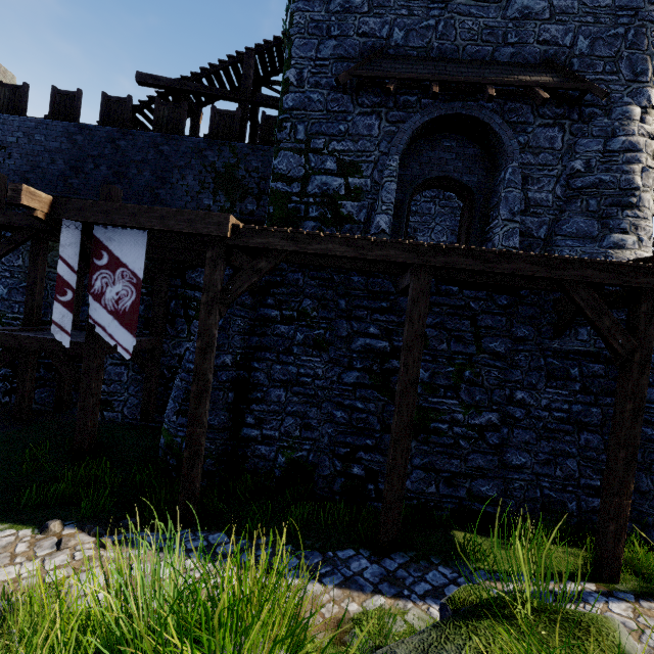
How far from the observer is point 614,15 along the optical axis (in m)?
8.34

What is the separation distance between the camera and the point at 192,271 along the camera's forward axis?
11.9 meters

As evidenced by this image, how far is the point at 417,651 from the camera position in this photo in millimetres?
2570

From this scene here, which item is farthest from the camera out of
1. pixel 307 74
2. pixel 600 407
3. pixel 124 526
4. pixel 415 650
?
pixel 307 74

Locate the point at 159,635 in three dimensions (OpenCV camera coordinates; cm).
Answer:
(-76, 139, 148)

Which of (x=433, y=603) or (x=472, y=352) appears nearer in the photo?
(x=433, y=603)

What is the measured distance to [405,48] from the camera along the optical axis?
880 centimetres

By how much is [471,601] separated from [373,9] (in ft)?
41.7

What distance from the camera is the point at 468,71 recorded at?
830cm

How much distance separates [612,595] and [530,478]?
2327mm

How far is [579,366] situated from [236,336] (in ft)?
27.8

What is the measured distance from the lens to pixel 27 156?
11281 millimetres

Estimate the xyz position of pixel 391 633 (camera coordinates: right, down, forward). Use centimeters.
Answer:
(91, 429, 458)

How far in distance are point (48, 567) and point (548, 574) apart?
6559 mm

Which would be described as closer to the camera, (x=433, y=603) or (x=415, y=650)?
(x=415, y=650)

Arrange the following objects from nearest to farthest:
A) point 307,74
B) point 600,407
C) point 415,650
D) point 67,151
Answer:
1. point 415,650
2. point 600,407
3. point 307,74
4. point 67,151

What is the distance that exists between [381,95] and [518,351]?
7670 mm

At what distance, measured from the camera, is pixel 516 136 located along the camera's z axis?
8578mm

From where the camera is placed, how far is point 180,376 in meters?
8.35

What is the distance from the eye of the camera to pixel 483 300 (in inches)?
332

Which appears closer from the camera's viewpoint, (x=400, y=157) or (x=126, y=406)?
(x=400, y=157)

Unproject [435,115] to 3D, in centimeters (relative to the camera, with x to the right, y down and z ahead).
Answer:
(289, -560, 867)

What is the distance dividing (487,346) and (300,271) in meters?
5.19
